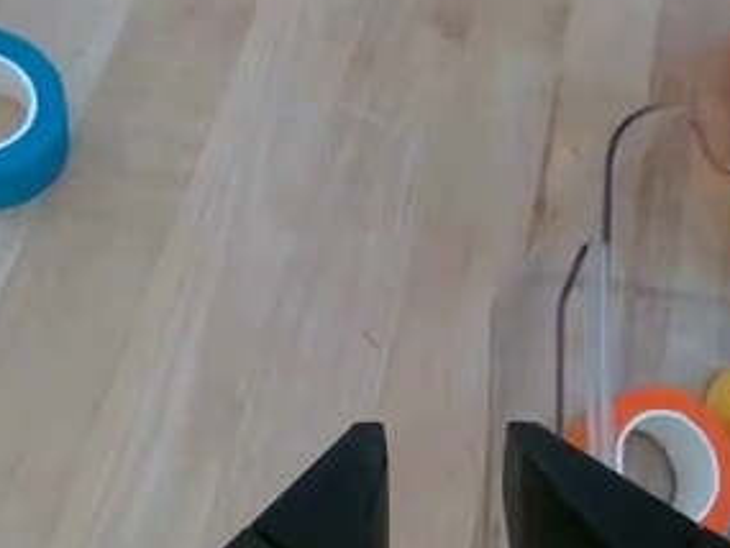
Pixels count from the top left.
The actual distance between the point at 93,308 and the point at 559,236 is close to 19.5 centimetres.
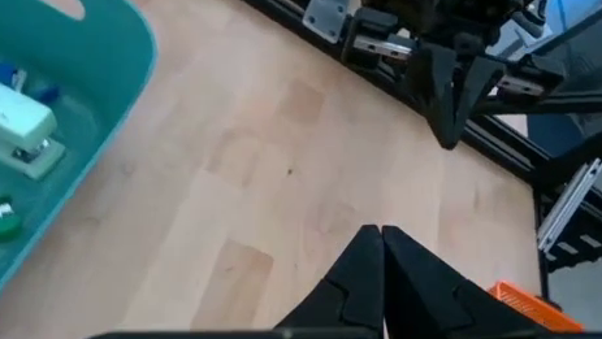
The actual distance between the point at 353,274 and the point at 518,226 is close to 59.1 centimetres.
